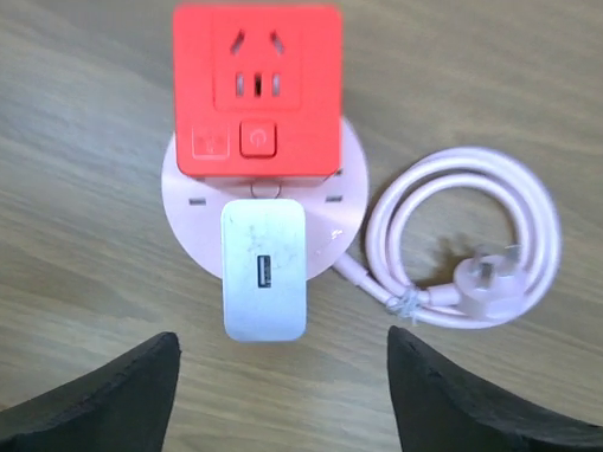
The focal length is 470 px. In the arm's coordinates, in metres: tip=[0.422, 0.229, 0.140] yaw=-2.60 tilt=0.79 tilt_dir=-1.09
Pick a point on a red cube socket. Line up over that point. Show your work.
Red cube socket: pixel (257, 66)
Going straight down, the gripper lands at: (279, 324)
Error right in the picture ≈ -0.007 m
Error up in the picture ≈ 0.092 m
Picture right, in the arm's axes = (cos(yaw), sin(yaw)) = (cos(-2.60), sin(-2.60)) = (-0.857, -0.516)
Picture up, in the arm's axes = (-sin(yaw), cos(yaw)) = (0.516, -0.857)
Move = error right × picture right + error up × picture up = -0.007 × (-0.857, -0.516) + 0.092 × (0.516, -0.857) = (0.053, -0.075) m
Target = tip + move = (0.422, 0.229) + (0.053, -0.075) = (0.475, 0.154) m
Distance to move = √(0.053² + (-0.075)²) = 0.092 m
Lined up before the move (within 0.02 m)? 0.092 ≥ 0.02, so no
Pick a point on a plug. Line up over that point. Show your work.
Plug: pixel (489, 282)
Going straight down, the gripper lands at: (279, 324)
Error right in the picture ≈ 0.107 m
Error up in the picture ≈ 0.011 m
Picture right, in the arm's axes = (cos(yaw), sin(yaw)) = (cos(-2.60), sin(-2.60)) = (-0.857, -0.516)
Picture up, in the arm's axes = (-sin(yaw), cos(yaw)) = (0.516, -0.857)
Move = error right × picture right + error up × picture up = 0.107 × (-0.857, -0.516) + 0.011 × (0.516, -0.857) = (-0.086, -0.065) m
Target = tip + move = (0.422, 0.229) + (-0.086, -0.065) = (0.336, 0.164) m
Distance to move = √((-0.086)² + (-0.065)²) = 0.108 m
Lined up before the move (within 0.02 m)? 0.108 ≥ 0.02, so no
